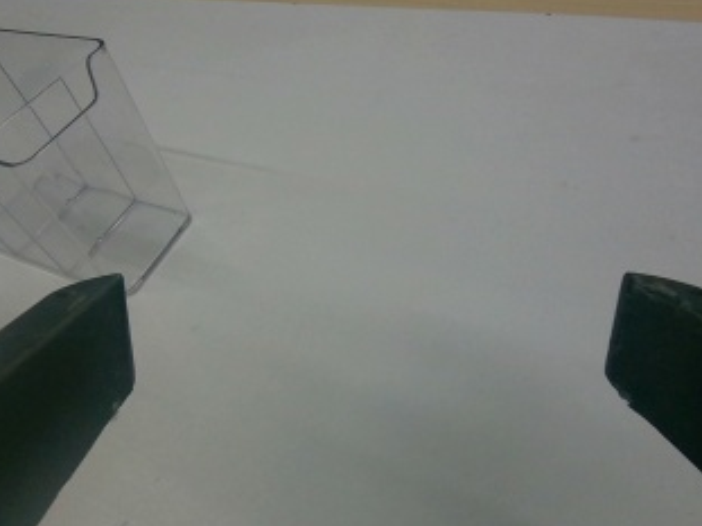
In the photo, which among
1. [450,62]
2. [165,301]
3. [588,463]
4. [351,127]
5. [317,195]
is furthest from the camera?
[450,62]

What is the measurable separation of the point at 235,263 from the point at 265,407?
0.253 feet

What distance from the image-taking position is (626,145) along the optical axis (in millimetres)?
256

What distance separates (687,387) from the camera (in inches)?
2.98

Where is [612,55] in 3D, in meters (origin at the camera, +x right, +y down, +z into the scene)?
(0.158, -0.126, 0.304)

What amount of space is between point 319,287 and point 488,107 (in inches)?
6.00

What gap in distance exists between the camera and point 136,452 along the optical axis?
187 mm

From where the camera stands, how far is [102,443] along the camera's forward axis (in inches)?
7.50

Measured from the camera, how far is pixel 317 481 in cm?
17.4

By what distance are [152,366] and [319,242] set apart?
95 millimetres

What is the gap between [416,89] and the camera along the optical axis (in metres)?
0.308

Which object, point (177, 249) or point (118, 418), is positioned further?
point (177, 249)

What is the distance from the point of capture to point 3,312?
237mm

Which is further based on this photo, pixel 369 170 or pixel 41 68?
pixel 369 170

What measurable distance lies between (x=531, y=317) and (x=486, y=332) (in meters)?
0.020

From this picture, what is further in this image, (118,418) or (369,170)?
(369,170)

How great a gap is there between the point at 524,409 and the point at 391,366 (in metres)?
0.051

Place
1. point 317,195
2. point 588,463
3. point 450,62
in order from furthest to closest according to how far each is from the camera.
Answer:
1. point 450,62
2. point 317,195
3. point 588,463

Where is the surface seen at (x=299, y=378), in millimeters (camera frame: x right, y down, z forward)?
(-21, 47, 199)

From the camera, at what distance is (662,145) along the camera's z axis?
0.253 m

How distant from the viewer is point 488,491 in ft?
0.548

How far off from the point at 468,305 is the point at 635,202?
9.7cm

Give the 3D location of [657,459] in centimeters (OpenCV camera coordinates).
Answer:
(10.1, 6.5, 16.8)
